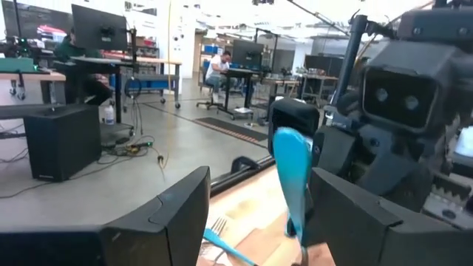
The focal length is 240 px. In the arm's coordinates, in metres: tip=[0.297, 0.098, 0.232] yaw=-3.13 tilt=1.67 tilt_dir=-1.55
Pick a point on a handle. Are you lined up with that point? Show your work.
Handle: pixel (290, 170)
Spot straight below the gripper: (260, 177)
Gap right in the image ≈ 0.012 m
Gap up in the image ≈ -0.004 m
Image right, in the arm's axes = (cos(yaw), sin(yaw)) = (cos(-3.13), sin(-3.13)) = (-1.000, -0.012)
Image up, in the arm's axes = (-sin(yaw), cos(yaw)) = (0.012, -1.000)
Move = gap right * image right + gap up * image up = 0.012 * (-1.000, -0.012) + (-0.004) * (0.012, -1.000) = (-0.012, 0.004) m
Goal = tip + move = (0.297, 0.098) + (-0.012, 0.004) = (0.285, 0.102) m
Length of the move = sqrt((-0.012)^2 + 0.004^2) = 0.013 m
Lined up (within 0.02 m)? 0.013 < 0.02, so yes
